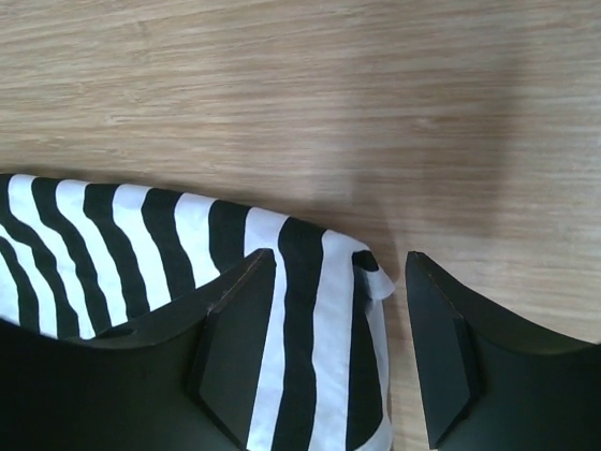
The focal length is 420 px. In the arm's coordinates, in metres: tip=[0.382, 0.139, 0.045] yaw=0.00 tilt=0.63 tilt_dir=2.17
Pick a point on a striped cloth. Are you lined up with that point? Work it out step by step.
Striped cloth: pixel (97, 256)
Spot straight below the gripper: (349, 245)
Gap right in the image ≈ -0.155 m
Gap up in the image ≈ -0.040 m
Image right, in the arm's axes = (cos(yaw), sin(yaw)) = (cos(0.00), sin(0.00)) = (1.000, 0.000)
Image up, in the arm's axes = (-sin(yaw), cos(yaw)) = (0.000, 1.000)
Move = gap right × image right + gap up × image up = -0.155 × (1.000, 0.000) + (-0.040) × (0.000, 1.000) = (-0.155, -0.040) m
Target = tip + move = (0.382, 0.139) + (-0.155, -0.040) = (0.227, 0.099) m
Length of the move = √((-0.155)² + (-0.040)²) = 0.160 m
Lined up (within 0.02 m)? 0.160 ≥ 0.02, so no
